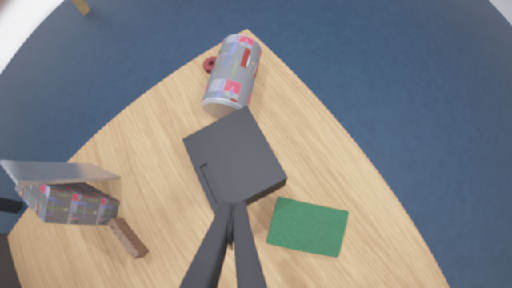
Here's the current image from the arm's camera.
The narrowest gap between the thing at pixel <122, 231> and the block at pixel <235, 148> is 14.3 centimetres.
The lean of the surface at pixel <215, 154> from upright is 90 degrees.
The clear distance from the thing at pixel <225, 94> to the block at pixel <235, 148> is 1.3 centimetres.
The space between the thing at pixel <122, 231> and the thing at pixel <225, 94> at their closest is 21.6 centimetres.
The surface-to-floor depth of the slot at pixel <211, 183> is 0.3 centimetres.
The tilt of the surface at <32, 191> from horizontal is 0 degrees.
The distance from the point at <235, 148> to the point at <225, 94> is 7.9 centimetres.
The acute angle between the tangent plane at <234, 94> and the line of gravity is 55 degrees.
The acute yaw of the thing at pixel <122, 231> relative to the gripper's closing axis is 40 degrees.
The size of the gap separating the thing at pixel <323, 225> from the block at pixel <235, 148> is 1.0 centimetres.
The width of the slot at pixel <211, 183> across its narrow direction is 0.9 centimetres.
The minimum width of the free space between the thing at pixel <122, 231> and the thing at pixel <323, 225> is 17.9 centimetres.
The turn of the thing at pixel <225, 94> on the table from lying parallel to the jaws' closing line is 79 degrees.
